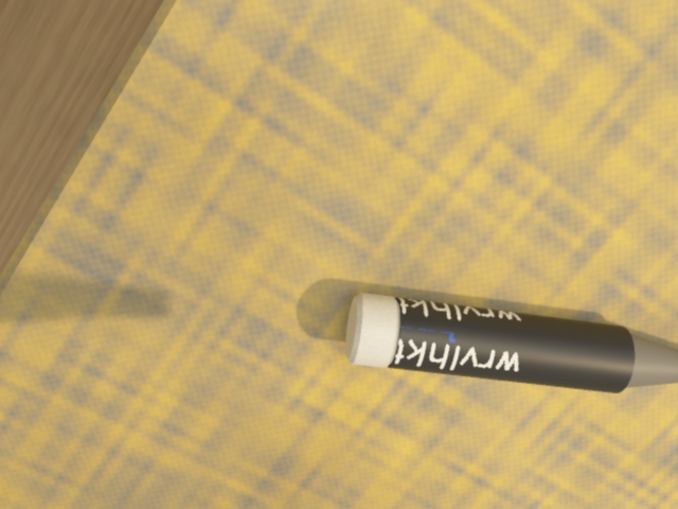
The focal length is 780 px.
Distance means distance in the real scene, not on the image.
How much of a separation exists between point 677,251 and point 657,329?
0.02 metres

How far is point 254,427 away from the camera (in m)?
0.18

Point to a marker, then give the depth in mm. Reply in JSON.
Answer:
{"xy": [514, 347], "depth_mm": 159}

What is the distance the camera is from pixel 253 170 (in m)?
0.15

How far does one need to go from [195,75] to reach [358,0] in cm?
3.3

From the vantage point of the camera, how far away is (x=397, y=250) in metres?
0.16

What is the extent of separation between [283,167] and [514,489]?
0.10m

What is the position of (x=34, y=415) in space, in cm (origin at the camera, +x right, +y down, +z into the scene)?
(-6.8, 3.6, 17.6)

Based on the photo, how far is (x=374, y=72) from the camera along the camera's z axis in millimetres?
148

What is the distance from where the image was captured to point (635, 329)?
0.17m

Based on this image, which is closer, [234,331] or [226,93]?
[226,93]

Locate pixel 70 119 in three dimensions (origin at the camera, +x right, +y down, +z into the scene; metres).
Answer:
(-0.291, -0.146, 0.857)

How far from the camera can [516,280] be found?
0.551ft

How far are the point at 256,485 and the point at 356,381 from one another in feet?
0.12

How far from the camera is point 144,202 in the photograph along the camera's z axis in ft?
0.51

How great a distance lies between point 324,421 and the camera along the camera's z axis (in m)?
0.18
